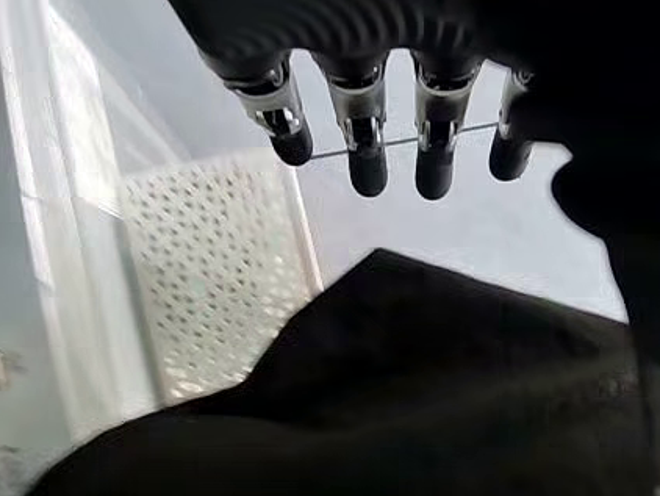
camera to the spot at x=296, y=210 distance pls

394 mm.

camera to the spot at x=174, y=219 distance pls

385 mm.

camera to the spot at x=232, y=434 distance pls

179 mm.

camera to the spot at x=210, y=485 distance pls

163 mm.

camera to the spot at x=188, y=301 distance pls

388 mm.

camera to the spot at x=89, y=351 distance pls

294 mm.

